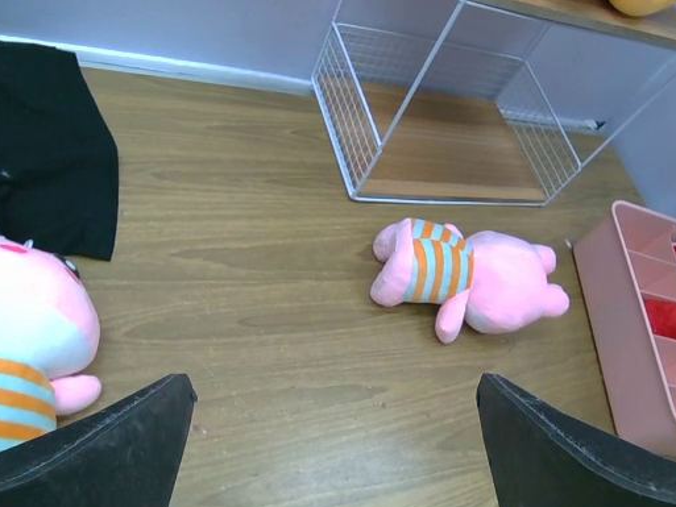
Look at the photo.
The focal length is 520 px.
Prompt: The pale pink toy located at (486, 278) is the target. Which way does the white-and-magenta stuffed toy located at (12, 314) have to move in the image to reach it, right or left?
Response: Right

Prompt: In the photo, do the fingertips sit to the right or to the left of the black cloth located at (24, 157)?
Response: Right

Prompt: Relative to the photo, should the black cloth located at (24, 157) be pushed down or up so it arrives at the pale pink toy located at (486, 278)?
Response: Down

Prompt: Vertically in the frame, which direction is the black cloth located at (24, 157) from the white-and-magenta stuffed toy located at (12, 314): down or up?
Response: Up

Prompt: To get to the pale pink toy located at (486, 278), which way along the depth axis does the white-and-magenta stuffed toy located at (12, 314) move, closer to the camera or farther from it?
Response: Farther

